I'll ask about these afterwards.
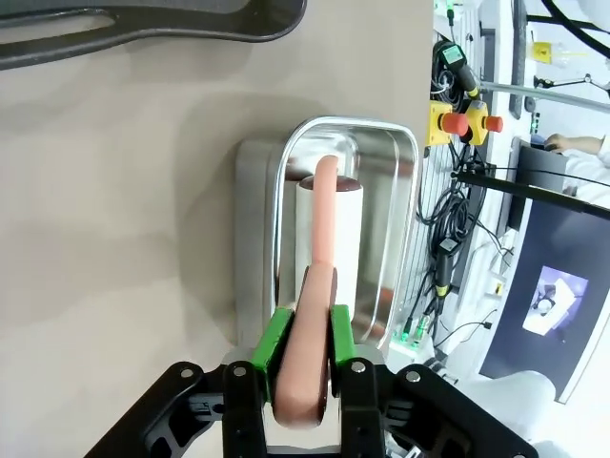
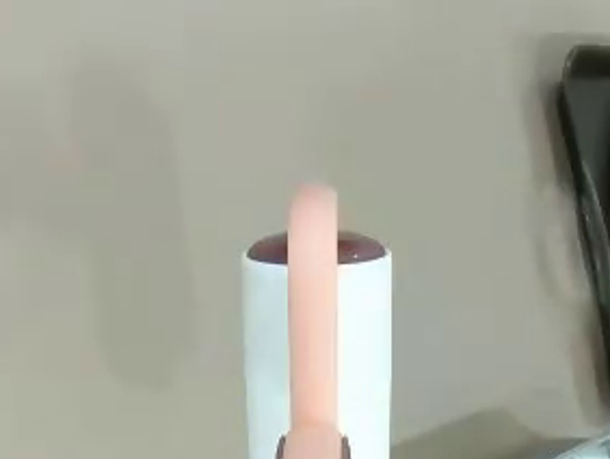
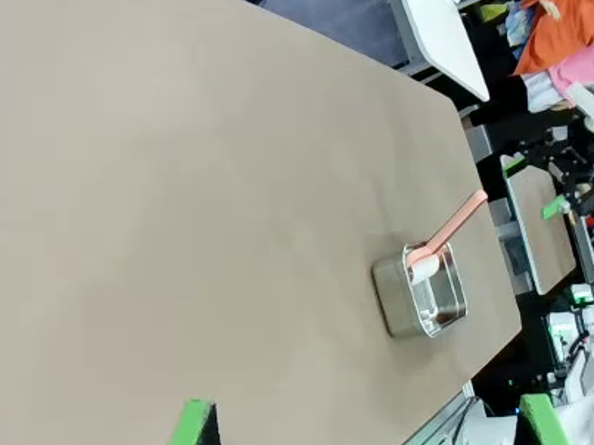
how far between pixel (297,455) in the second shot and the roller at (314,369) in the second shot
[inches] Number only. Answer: 1.0
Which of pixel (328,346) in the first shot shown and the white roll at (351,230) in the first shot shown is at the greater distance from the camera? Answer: white roll at (351,230) in the first shot shown
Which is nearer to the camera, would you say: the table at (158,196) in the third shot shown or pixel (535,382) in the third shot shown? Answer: table at (158,196) in the third shot shown
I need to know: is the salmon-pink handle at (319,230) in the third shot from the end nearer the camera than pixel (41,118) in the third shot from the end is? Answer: no
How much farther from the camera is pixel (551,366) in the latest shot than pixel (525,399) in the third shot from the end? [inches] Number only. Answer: 55.8
